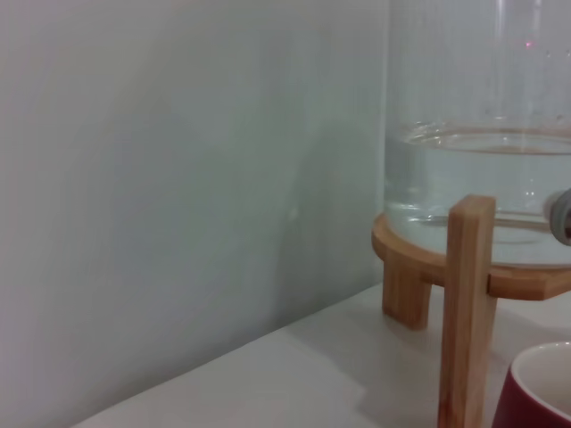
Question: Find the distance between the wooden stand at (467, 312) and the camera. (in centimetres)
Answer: Estimated at 26.5 centimetres.

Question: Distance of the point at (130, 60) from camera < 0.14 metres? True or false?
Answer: false

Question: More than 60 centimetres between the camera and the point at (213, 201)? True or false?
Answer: false

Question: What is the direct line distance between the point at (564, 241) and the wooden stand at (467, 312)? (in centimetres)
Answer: Looks like 6.3 centimetres.

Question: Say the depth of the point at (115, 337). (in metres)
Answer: Around 0.352 metres.

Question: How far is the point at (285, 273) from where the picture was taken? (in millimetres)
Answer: I'd estimate 441 millimetres.

